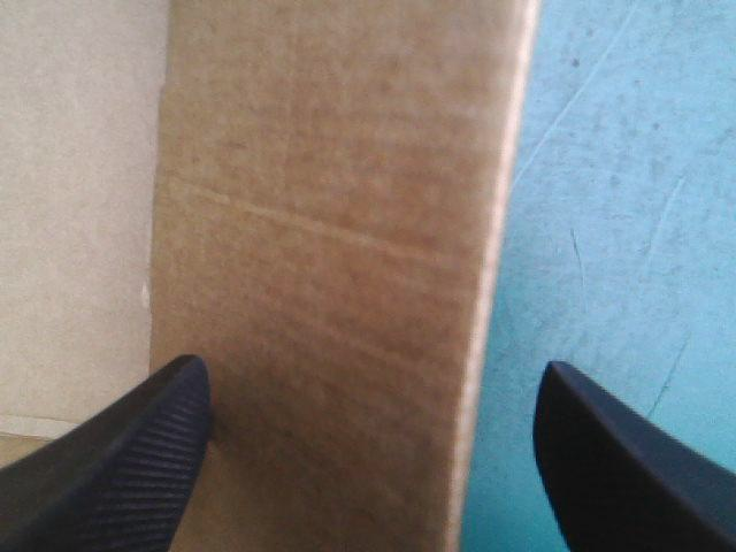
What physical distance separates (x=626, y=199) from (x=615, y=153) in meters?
0.015

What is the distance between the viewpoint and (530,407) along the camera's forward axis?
187mm

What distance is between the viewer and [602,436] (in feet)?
0.302

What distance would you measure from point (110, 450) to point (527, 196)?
138 millimetres

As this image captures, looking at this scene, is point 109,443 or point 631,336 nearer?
point 109,443

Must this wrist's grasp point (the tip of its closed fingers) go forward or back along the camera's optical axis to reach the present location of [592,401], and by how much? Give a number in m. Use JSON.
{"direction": "back", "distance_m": 0.023}

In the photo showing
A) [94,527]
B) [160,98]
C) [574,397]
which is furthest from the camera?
[160,98]

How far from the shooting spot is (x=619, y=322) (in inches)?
7.18

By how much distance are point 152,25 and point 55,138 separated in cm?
4.7

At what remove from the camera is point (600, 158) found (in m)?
0.177

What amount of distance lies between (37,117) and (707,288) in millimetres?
219

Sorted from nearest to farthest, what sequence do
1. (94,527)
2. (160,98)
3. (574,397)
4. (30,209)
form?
(94,527)
(574,397)
(160,98)
(30,209)

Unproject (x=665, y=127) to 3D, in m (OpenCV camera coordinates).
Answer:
(0.091, -0.037, 0.175)

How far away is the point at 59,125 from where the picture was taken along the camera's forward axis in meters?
0.183

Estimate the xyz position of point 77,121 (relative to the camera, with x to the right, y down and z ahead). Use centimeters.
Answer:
(-9.2, -4.1, 18.2)

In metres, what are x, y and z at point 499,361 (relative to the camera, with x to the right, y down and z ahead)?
(0.043, 0.037, 0.185)

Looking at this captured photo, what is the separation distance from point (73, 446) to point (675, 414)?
0.578ft

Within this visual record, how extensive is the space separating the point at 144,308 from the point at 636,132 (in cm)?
16.6

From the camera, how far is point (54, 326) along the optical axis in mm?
190

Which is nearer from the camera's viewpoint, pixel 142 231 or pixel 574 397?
pixel 574 397

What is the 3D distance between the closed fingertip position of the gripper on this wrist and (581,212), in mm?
97

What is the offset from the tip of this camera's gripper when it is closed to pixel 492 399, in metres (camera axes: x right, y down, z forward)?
(0.040, 0.017, 0.064)

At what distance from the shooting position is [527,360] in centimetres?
18.5

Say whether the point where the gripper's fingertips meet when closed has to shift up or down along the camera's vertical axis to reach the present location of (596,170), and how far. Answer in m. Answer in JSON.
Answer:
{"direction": "up", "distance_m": 0.057}

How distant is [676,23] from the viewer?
0.172m

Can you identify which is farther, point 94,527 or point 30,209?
point 30,209

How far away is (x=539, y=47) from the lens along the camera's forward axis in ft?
0.570
